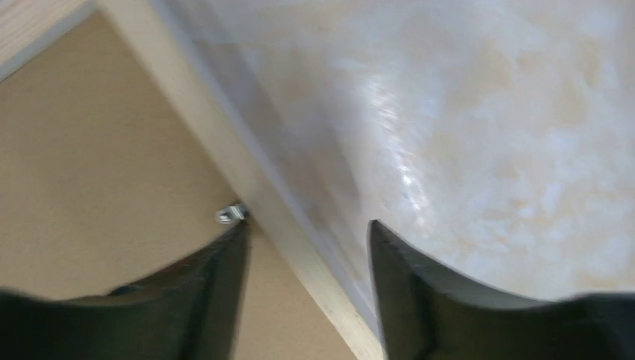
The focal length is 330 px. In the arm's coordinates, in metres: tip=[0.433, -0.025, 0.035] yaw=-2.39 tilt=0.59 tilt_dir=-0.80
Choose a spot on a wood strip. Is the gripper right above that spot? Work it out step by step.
Wood strip: at (133, 15)
Where the gripper would land: (310, 213)
Gap right in the image ≈ -0.070 m
Gap up in the image ≈ 0.089 m
Image right, in the arm's axes = (cos(yaw), sin(yaw)) = (cos(-2.39), sin(-2.39)) = (-0.731, -0.683)
Image up, in the arm's axes = (-sin(yaw), cos(yaw)) = (0.683, -0.731)
Move = gap right × image right + gap up × image up = -0.070 × (-0.731, -0.683) + 0.089 × (0.683, -0.731) = (0.112, -0.017) m
New position = tip + move = (0.433, -0.025) + (0.112, -0.017) = (0.545, -0.042) m
Distance to move = √(0.112² + (-0.017)²) = 0.113 m
Lined up (within 0.02 m)? 0.113 ≥ 0.02, so no
